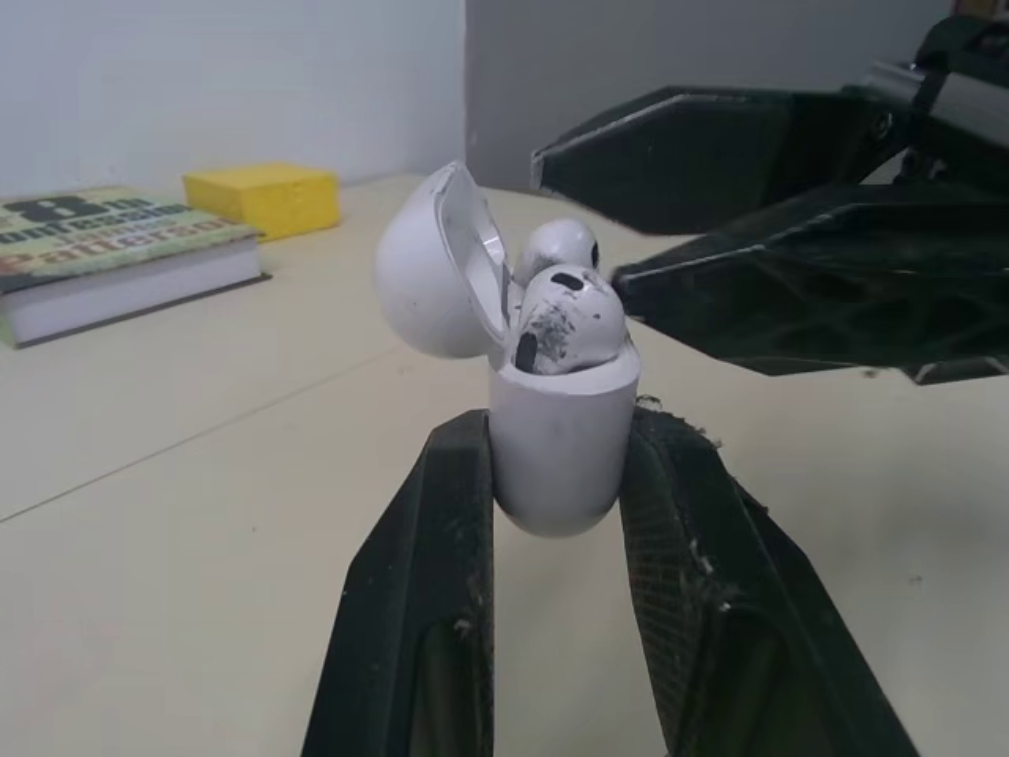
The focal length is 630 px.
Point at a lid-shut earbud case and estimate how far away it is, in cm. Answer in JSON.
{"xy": [443, 279], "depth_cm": 7.2}
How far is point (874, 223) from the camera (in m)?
0.083
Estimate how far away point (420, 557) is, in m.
0.065
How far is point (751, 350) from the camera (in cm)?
9.4
